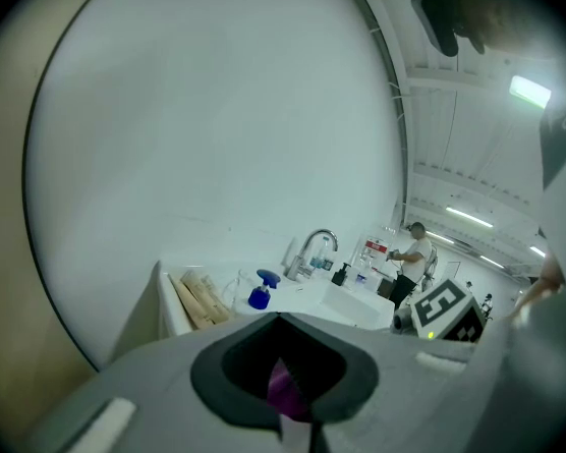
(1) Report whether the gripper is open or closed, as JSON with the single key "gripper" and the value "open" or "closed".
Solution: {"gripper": "open"}
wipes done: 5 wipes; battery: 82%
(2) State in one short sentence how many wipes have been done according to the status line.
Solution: 5 wipes have been done.
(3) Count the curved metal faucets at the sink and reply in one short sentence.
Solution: There is one curved metal faucet at the sink.
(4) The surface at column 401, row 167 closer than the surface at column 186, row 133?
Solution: Nope.
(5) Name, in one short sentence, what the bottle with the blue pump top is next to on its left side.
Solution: The bottle with the blue pump top is next to some long tan packages on its left.
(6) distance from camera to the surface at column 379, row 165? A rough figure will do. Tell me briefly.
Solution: 1301 mm.
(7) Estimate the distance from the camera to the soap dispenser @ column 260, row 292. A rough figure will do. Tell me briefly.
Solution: Depth: 219 mm.
